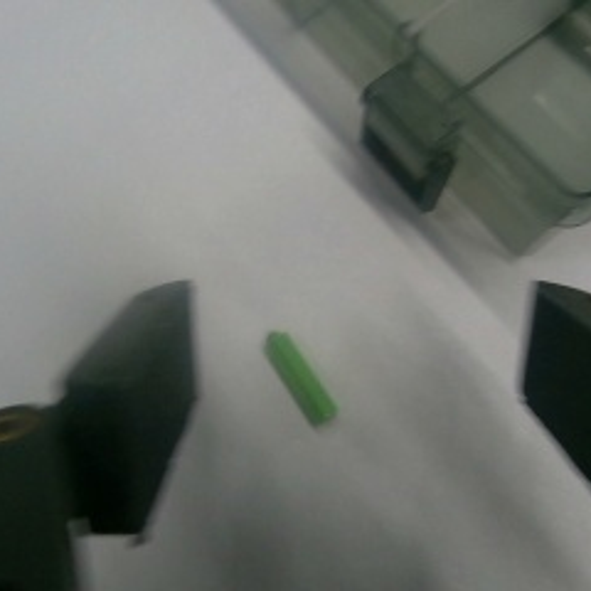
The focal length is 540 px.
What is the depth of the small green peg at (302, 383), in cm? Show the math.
Real size ≈ 2.7 cm
Endpoints: (269, 333), (328, 421)
Size in the image = √((328 - 269)² + (421 - 333)²) = 106 px
Distance = focal length · real size / size in the image = 540 · 2.7 / 106 = 13.8 cm
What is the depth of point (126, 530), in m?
0.07
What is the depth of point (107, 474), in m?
0.07
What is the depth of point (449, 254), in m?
0.14
